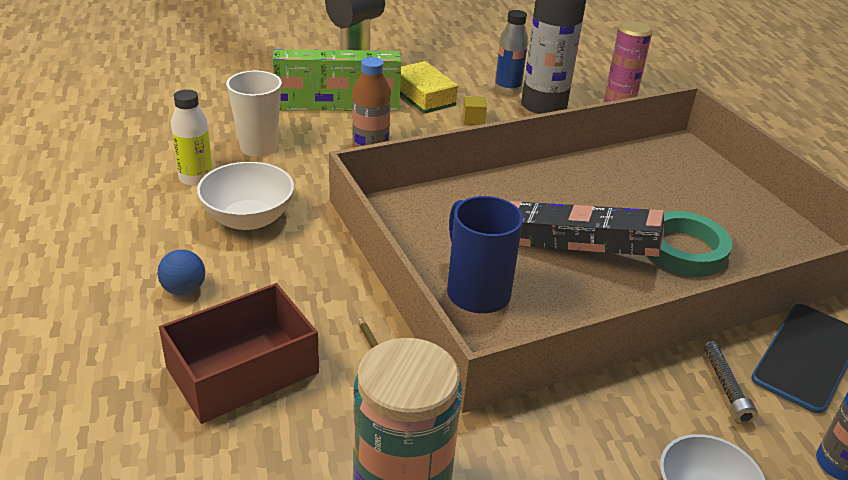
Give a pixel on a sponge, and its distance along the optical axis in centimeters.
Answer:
[427, 87], 132.5 centimeters

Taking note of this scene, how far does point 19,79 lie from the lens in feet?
4.430

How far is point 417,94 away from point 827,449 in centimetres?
78.7

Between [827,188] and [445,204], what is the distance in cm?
50.2

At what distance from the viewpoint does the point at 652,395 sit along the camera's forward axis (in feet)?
2.883

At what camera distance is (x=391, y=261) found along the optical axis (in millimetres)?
947

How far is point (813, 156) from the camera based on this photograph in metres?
1.296

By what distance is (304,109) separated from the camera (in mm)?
1320

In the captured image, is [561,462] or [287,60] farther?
[287,60]

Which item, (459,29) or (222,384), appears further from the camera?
(459,29)

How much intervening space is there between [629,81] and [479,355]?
70.9 cm

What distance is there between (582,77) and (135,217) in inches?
31.43

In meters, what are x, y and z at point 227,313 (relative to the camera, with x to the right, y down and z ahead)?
(-0.204, 0.076, 0.878)

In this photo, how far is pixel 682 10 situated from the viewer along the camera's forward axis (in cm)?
175.1

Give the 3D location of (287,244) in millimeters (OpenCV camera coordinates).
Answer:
(-170, 6, 1048)

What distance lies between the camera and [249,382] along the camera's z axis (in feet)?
2.702

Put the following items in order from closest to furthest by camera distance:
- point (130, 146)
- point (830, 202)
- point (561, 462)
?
point (561, 462), point (830, 202), point (130, 146)

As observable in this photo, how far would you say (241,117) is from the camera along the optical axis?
1.164 metres

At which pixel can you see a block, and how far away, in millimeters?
(474,110), 1299 millimeters
